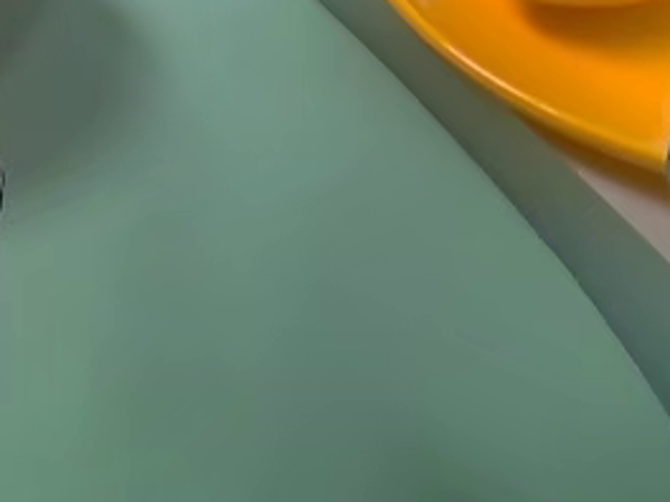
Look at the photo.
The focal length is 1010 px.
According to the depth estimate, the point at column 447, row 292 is 19.4 cm from the camera.
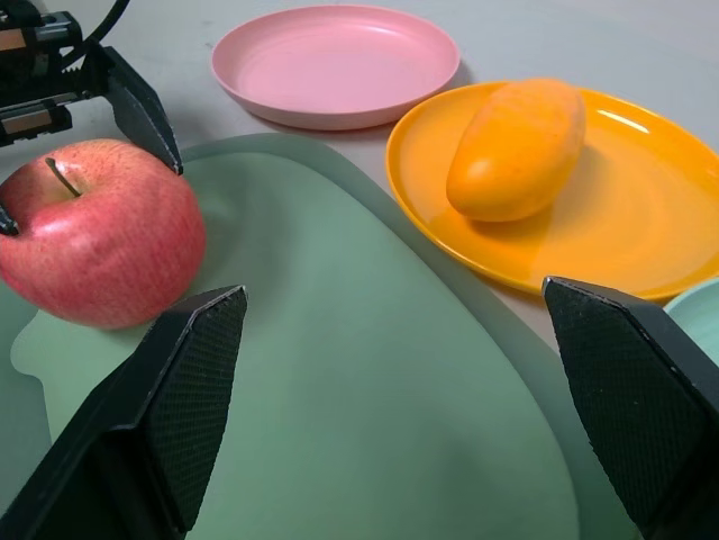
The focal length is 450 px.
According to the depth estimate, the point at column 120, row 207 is 16.5 cm from the camera.
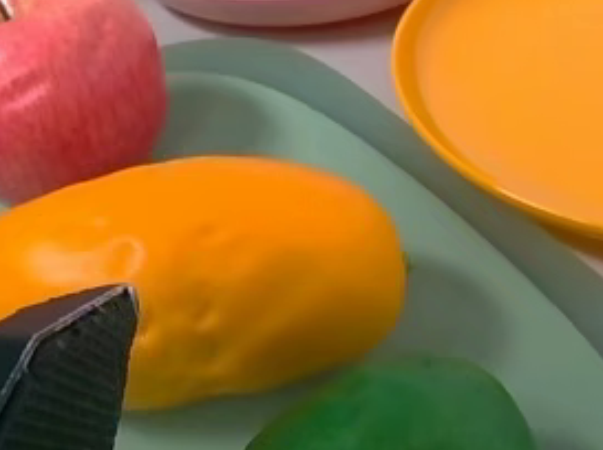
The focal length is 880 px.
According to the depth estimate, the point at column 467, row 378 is 16.6 cm from the camera.
